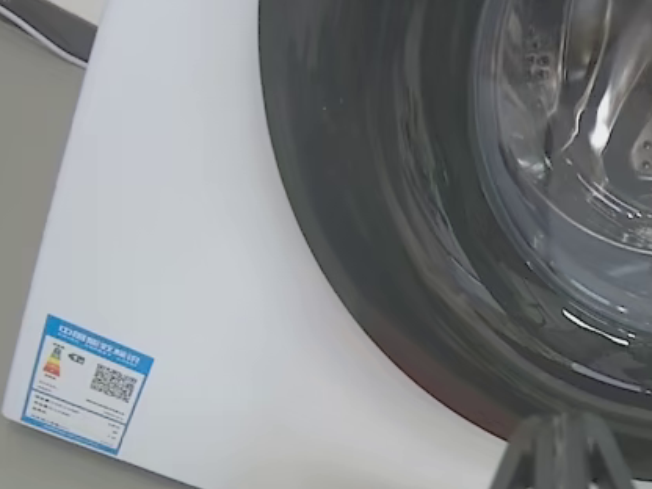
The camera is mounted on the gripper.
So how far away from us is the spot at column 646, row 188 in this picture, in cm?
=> About 39.4 cm
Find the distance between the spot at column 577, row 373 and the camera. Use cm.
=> About 40.6 cm
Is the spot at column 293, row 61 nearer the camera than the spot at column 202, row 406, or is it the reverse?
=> The spot at column 293, row 61
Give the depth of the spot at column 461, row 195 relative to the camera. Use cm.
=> About 38.9 cm
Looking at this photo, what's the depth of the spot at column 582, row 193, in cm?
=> About 39.3 cm
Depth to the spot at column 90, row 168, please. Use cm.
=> About 44.9 cm
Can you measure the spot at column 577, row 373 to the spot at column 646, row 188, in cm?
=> About 11.2 cm
